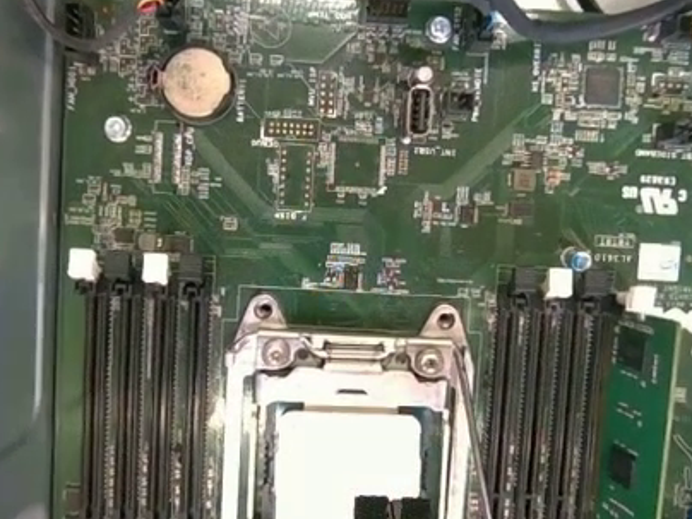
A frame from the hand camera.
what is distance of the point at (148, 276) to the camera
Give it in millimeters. 189mm.
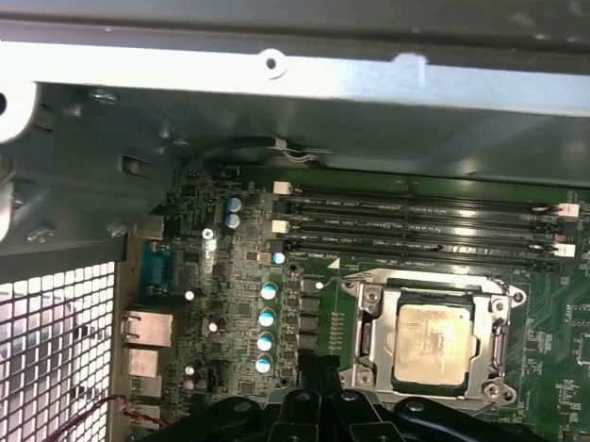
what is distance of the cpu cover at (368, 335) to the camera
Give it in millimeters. 205mm.
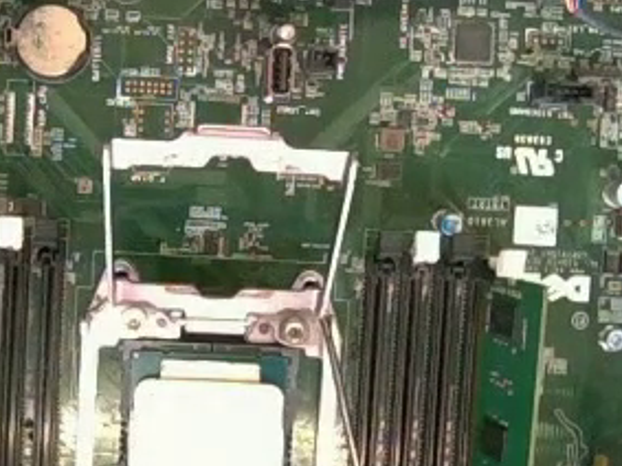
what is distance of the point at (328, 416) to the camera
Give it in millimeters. 260mm.
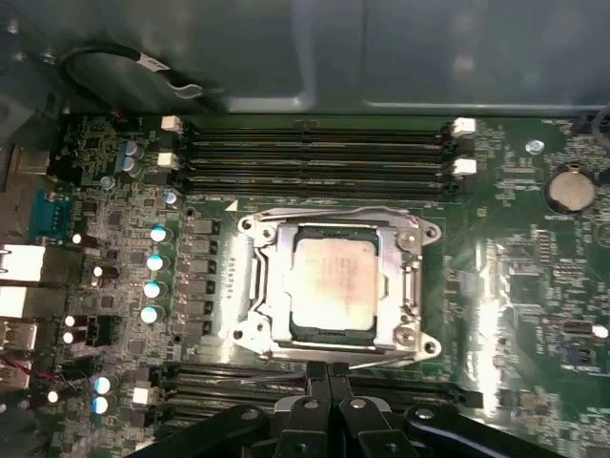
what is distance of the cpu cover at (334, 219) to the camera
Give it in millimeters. 193mm.
